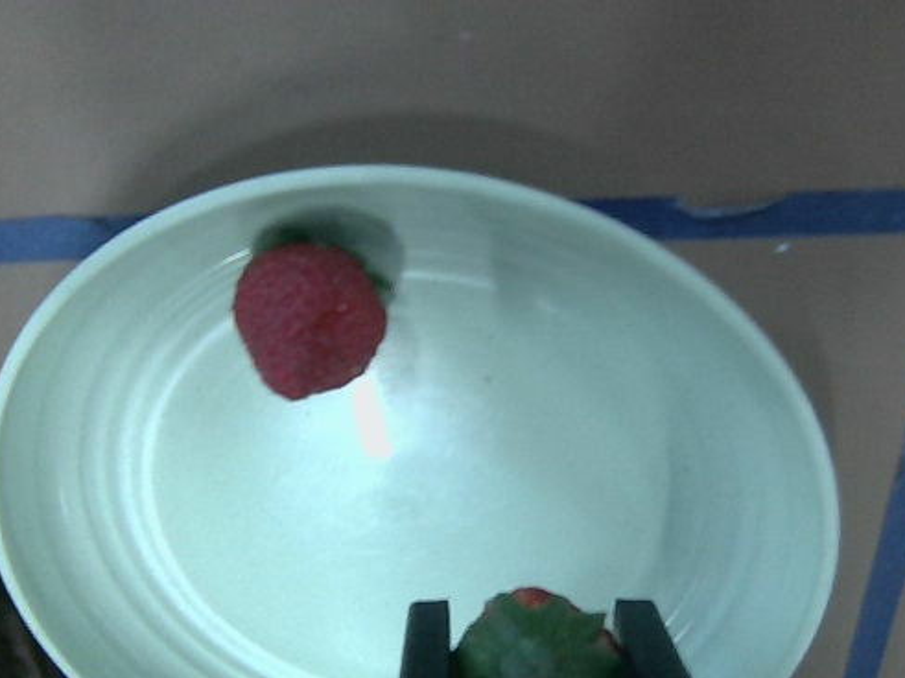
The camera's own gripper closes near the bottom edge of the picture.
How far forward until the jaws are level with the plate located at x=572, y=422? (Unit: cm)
5.0 centimeters
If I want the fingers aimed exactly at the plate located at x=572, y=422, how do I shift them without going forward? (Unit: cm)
1.0 centimeters right, then 3.3 centimeters up
